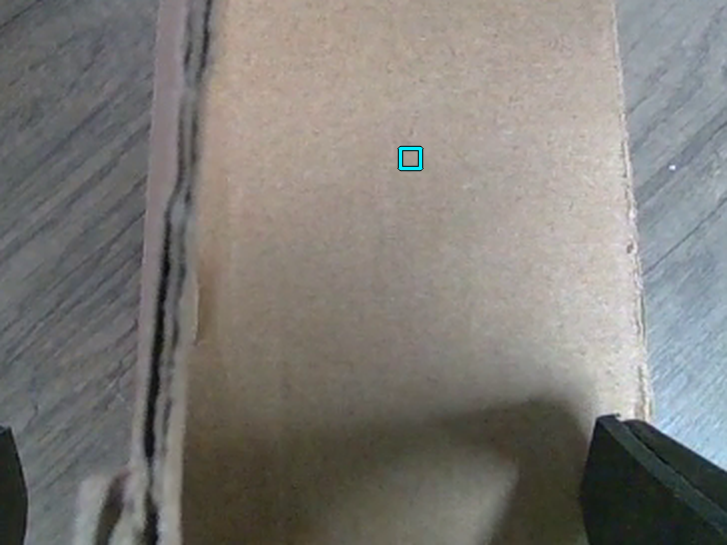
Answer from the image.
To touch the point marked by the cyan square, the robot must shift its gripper 13 mm right, 33 mm up and 19 mm forward.
